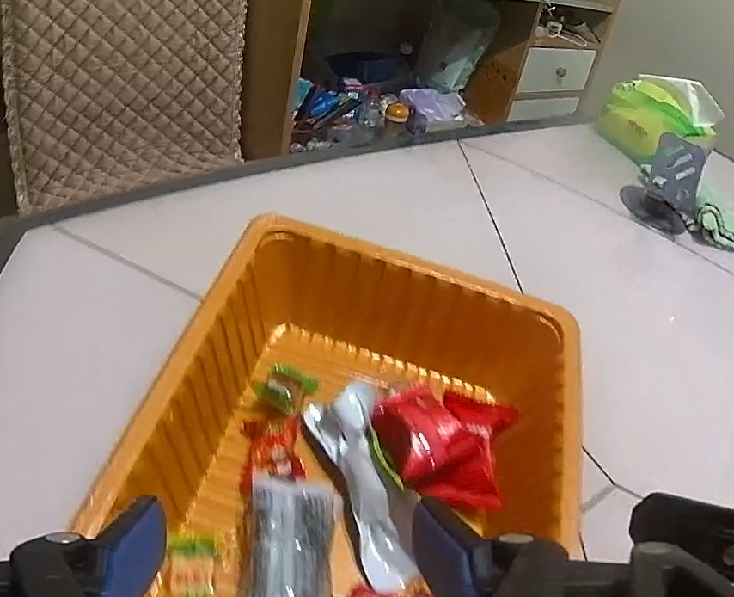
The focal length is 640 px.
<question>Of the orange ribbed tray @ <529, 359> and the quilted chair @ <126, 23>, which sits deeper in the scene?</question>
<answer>quilted chair</answer>
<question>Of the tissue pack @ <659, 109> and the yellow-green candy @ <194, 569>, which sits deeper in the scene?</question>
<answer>tissue pack</answer>
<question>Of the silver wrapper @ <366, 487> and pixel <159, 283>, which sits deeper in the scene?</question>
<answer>pixel <159, 283></answer>
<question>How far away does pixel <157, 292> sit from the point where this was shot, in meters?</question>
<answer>0.426</answer>
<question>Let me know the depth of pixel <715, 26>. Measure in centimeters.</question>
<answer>120.1</answer>
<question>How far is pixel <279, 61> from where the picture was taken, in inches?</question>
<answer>40.6</answer>
